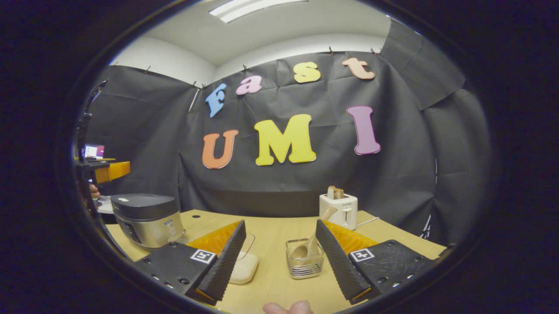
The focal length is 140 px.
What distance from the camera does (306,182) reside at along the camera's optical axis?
30.16 inches

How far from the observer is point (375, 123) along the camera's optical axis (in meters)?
0.644

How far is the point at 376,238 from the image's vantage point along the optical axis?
37.9 centimetres

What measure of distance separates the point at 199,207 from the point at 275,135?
889 millimetres

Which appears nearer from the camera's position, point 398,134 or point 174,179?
point 398,134

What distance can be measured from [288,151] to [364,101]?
59.2cm

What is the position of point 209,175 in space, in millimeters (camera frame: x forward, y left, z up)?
(992, 522, -49)

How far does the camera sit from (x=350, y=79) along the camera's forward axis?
686 mm

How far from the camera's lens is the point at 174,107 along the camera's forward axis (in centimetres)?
97.2

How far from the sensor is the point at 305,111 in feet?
2.622

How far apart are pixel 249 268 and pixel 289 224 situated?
17.25 inches

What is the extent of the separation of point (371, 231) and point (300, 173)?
0.500 meters

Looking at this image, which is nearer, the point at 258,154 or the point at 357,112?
the point at 357,112

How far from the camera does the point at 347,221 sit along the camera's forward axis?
1.545 ft

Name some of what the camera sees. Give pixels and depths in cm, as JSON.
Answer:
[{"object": "toaster", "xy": [341, 208], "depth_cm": 48.2}]

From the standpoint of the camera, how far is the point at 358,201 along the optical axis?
2.269ft

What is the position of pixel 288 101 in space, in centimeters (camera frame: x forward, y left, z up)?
(84.9, -6.3, 50.6)

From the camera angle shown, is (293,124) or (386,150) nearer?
(386,150)
